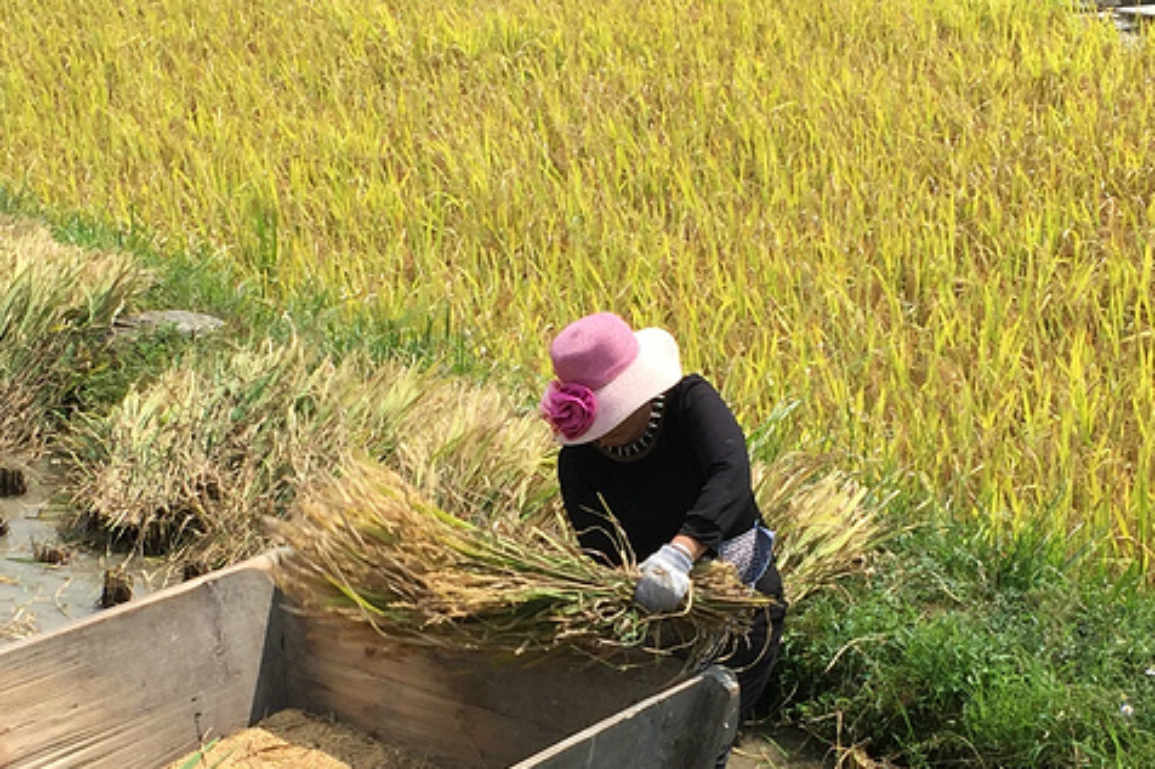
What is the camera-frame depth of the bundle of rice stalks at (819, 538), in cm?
413.7
